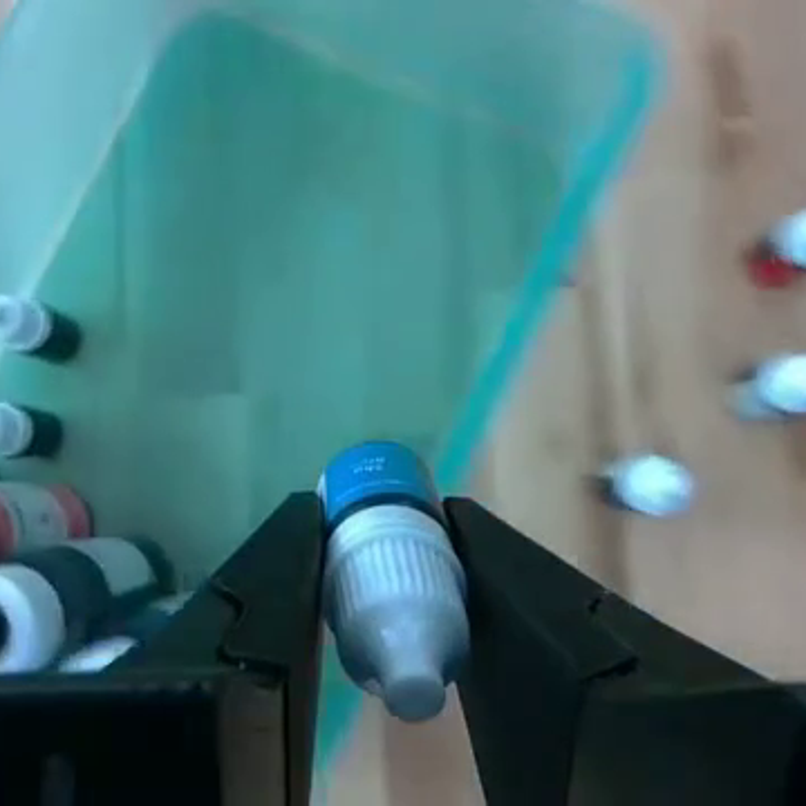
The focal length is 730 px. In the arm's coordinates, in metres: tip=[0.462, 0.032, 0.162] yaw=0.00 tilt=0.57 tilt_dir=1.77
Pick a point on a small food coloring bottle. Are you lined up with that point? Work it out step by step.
Small food coloring bottle: pixel (390, 605)
Where the gripper would land: (398, 536)
Gap right in the image ≈ 0.000 m
Gap up in the image ≈ -0.008 m
Image right, in the arm's axes = (cos(yaw), sin(yaw)) = (cos(0.00), sin(0.00)) = (1.000, 0.000)
Image up, in the arm's axes = (-sin(yaw), cos(yaw)) = (0.000, 1.000)
Move = gap right × image right + gap up × image up = 0.000 × (1.000, 0.000) + (-0.008) × (0.000, 1.000) = (0.000, -0.008) m
Goal = tip + move = (0.462, 0.032) + (0.000, -0.008) = (0.462, 0.024) m
Distance to move = √(0.000² + (-0.008)²) = 0.008 m
Lined up (within 0.02 m)? 0.008 < 0.02, so yes
